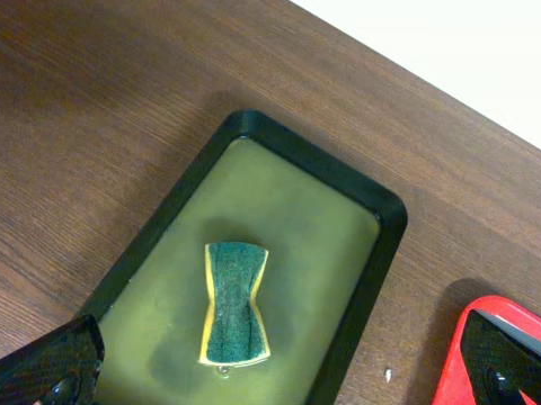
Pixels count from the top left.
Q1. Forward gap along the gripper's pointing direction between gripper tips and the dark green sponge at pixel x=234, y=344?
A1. Approx. 0.128 meters

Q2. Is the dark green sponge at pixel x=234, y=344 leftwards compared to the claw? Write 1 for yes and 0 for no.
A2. 1

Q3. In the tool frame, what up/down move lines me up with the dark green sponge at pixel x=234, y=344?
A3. Down by 0.143 meters

